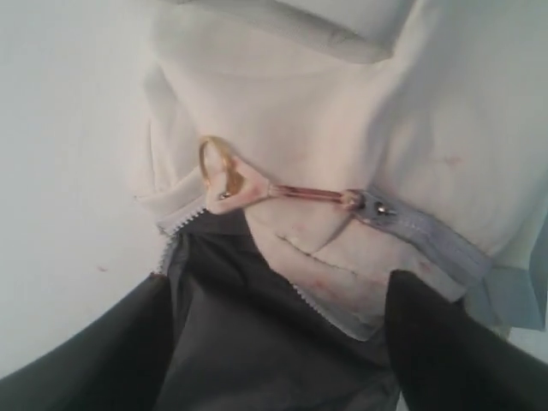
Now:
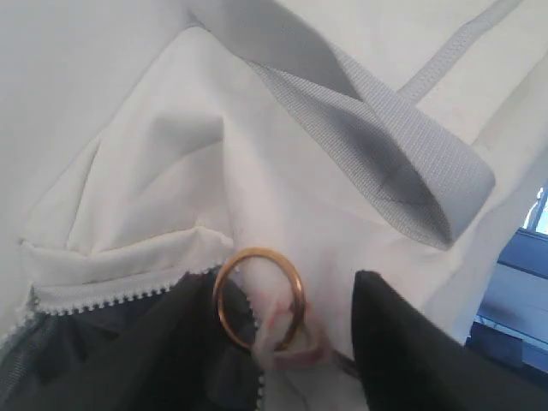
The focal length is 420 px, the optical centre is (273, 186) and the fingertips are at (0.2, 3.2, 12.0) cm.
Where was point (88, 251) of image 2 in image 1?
[167, 187]
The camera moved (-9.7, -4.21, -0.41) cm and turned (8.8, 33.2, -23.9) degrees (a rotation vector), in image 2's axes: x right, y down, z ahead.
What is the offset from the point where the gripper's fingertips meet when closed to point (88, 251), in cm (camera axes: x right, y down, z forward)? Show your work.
Same point in image 1: (167, 187)
Lens distortion: small
With the camera's turn undone = (167, 187) rotated by (-8.8, -33.2, 23.9) degrees = (-177, 138)
Disparity in x = -177 - 88 = -265 px
Pixels from centre = -177 - 273 = -450 px
Depth = (focal length * move right - pixels from centre * move ahead) / disparity = (420 * (-9.7) - (-450) * (-0.41)) / (-265) = (-4074 - 184.5) / (-265) = -4258.5 / (-265) = 16.1 cm
Right of the camera = (x - centre x) * depth / focal length = (88 - 273) * 16.1 / 420 = -7.1 cm
Down from the camera = (y - centre y) * depth / focal length = (251 - 186) * 16.1 / 420 = 2.5 cm
Offset = (right, down, depth) - fingertips = (-7.1, 2.5, 16.1) - (0.2, 3.2, 12.0) = (-7.3, -0.7, 4.1) cm
Between the fingers? no
